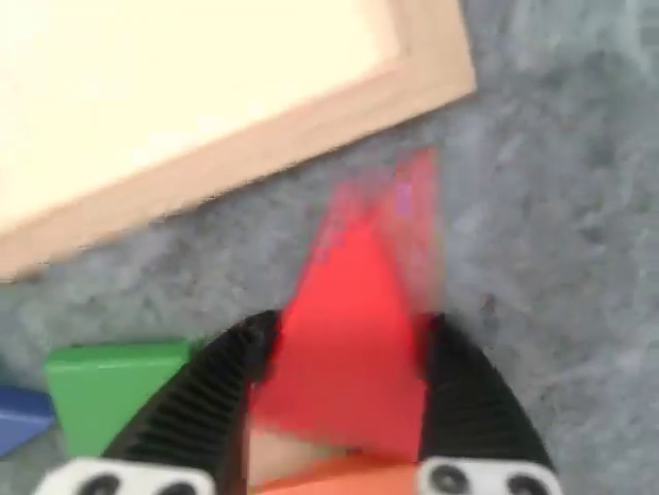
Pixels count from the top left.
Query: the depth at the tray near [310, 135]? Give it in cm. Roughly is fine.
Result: 9 centimetres
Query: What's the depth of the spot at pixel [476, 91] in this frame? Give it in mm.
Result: 99 millimetres
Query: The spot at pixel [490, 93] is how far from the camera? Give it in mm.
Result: 100 millimetres
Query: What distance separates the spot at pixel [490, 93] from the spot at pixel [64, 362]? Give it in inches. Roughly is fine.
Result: 5 inches
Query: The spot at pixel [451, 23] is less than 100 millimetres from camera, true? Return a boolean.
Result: true
